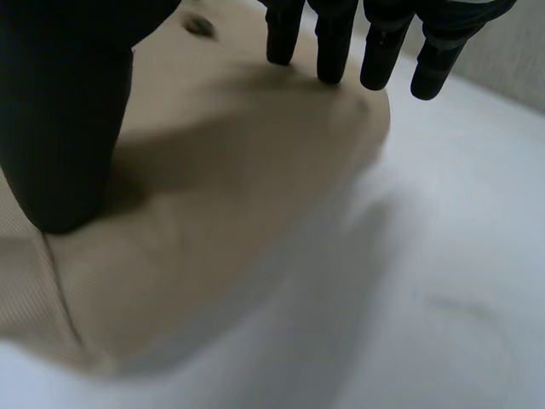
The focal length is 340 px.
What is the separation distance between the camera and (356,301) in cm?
26.3

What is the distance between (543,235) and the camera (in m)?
0.326

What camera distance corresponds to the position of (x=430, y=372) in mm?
237

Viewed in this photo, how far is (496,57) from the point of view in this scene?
1.744 ft

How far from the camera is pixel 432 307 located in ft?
0.877

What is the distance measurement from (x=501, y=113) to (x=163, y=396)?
520mm

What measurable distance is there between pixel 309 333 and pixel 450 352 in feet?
0.350

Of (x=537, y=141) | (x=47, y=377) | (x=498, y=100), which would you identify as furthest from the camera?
(x=498, y=100)

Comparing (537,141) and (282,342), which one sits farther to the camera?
(537,141)

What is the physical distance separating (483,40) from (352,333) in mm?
541

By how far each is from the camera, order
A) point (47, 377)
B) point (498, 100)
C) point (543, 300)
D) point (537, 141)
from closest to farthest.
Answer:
point (47, 377) < point (543, 300) < point (537, 141) < point (498, 100)

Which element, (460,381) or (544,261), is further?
(544,261)

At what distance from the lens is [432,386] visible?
232 mm

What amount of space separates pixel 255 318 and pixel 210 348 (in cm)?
3.8

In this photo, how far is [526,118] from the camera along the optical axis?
0.466m

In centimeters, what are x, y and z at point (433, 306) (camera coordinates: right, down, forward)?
(13.2, 8.4, 26.7)

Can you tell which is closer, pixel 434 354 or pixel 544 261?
pixel 434 354

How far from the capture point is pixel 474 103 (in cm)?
46.4

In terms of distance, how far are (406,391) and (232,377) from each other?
120 millimetres

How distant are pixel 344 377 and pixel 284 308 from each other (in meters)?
0.062

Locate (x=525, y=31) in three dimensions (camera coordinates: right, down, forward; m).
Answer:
(0.383, -0.254, 0.498)

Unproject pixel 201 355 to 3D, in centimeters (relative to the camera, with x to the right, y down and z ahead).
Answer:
(-4.6, 10.4, 22.7)

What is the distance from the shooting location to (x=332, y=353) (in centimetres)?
23.8
